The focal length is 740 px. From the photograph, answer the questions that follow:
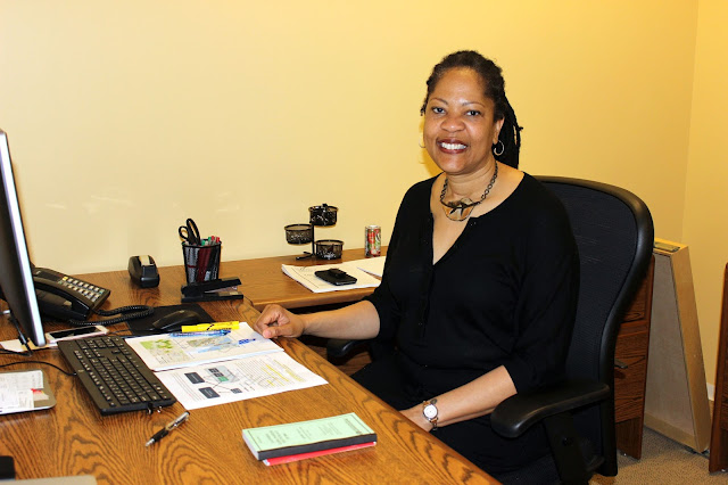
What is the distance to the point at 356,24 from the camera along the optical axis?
2.78 metres

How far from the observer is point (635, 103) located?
3.46 m

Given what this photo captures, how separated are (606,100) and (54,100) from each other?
2.35 metres

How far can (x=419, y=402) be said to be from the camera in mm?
1787

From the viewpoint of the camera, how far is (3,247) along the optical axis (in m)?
1.27

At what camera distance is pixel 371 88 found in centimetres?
286

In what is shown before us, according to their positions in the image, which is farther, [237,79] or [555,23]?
[555,23]

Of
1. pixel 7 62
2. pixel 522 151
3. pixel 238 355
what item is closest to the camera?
pixel 238 355

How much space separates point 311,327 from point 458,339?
392 mm

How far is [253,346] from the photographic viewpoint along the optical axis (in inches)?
66.2

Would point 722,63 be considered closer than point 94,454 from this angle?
No

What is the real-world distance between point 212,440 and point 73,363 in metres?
0.46

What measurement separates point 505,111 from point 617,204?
397mm

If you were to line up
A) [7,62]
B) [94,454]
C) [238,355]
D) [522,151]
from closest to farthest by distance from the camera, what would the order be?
1. [94,454]
2. [238,355]
3. [7,62]
4. [522,151]

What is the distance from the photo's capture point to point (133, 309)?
6.38 feet

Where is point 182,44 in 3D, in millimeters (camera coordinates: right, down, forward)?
(-617, -672, 2506)

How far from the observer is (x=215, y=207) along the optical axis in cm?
266

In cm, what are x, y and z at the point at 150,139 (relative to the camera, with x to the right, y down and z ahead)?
(-73, -35, 252)

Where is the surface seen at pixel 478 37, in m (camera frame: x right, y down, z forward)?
(0.47, -0.85, 3.04)

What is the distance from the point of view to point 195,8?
2.50m

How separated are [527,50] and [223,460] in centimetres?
250

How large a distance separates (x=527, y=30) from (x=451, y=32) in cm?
38
